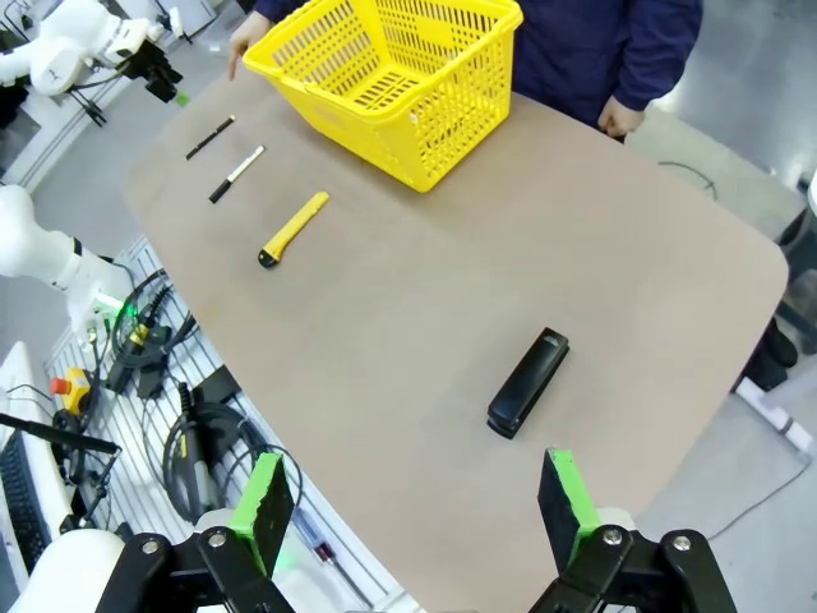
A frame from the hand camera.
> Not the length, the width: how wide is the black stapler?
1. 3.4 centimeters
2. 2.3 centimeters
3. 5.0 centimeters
1
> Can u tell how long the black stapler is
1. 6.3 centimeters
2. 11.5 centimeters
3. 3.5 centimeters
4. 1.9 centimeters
2
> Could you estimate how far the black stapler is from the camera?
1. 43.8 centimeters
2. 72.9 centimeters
1
